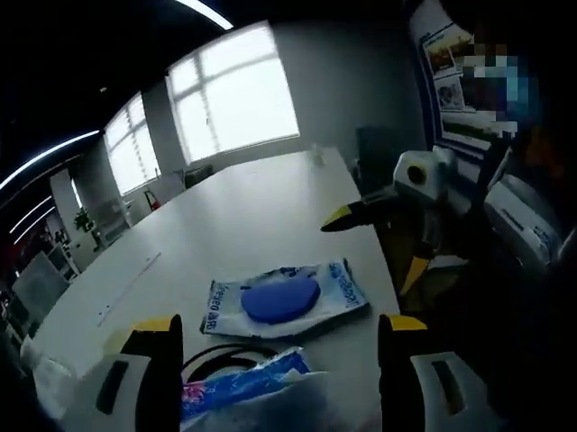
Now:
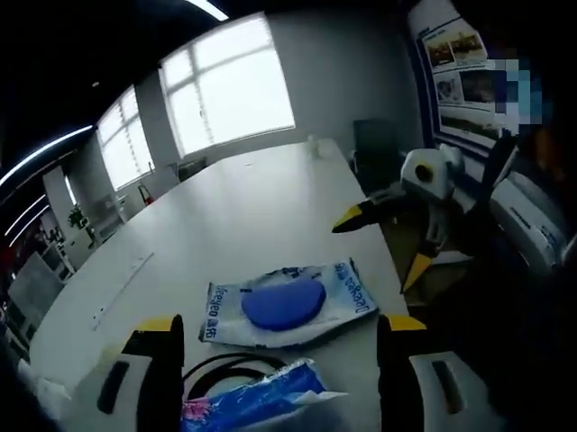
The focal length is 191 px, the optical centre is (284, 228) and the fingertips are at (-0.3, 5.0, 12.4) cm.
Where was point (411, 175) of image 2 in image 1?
[403, 177]
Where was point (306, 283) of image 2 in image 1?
[301, 281]
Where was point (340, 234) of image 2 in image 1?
[331, 234]
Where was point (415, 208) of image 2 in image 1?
[408, 210]
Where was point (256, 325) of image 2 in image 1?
[253, 318]
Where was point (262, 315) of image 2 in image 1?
[259, 309]
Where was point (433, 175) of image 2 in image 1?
[426, 177]
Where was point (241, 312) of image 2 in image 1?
[240, 307]
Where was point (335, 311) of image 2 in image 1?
[328, 306]
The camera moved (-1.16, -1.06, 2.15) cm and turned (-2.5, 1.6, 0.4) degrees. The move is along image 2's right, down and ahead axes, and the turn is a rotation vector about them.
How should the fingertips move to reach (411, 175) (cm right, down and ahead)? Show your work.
In image 1: (403, 177)
Lens distortion: too large to triangulate
Estimated depth ≈ 19.7 cm
Right of the camera ≈ 16.1 cm
Down from the camera ≈ -6.7 cm
Offset = (right, down, depth) - fingertips = (16.1, -6.7, 19.7) - (-0.3, 5.0, 12.4) = (16.4, -11.7, 7.3) cm
Between the fingers? no
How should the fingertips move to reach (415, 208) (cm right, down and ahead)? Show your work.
In image 1: (408, 210)
Lens distortion: too large to triangulate
Estimated depth ≈ 21.9 cm
Right of the camera ≈ 18.0 cm
Down from the camera ≈ -2.8 cm
Offset = (right, down, depth) - fingertips = (18.0, -2.8, 21.9) - (-0.3, 5.0, 12.4) = (18.3, -7.8, 9.5) cm
Between the fingers? no
